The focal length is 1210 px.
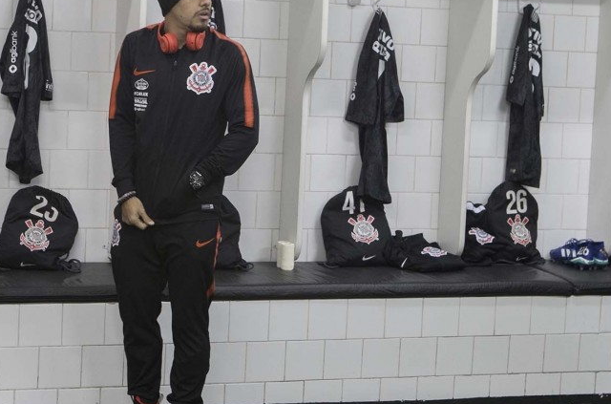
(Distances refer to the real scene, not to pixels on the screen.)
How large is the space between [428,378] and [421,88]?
1306 millimetres

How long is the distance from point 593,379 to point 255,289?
4.84ft

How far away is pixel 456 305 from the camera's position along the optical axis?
4730mm

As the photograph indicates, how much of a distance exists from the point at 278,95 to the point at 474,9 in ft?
2.94

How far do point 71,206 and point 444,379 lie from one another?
1.65m

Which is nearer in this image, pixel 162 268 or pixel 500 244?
pixel 162 268

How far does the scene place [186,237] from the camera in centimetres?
387

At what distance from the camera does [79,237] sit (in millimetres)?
4925

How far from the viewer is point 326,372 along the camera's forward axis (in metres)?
4.62

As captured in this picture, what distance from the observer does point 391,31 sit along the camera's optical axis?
17.1 feet

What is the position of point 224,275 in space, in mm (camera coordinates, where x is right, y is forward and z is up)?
(-314, 4701, -286)

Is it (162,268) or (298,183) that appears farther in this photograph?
(298,183)

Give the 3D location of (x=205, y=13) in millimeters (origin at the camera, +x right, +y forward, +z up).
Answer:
(-317, 3839, 597)

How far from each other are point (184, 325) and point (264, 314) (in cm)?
65

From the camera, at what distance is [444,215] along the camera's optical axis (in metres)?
5.28

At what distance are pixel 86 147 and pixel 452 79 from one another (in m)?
1.59

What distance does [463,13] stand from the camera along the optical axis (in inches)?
202

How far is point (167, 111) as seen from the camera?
385cm

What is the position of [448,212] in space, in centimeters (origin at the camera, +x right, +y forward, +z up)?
(62, 523, -5)

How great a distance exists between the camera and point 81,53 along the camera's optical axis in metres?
4.86
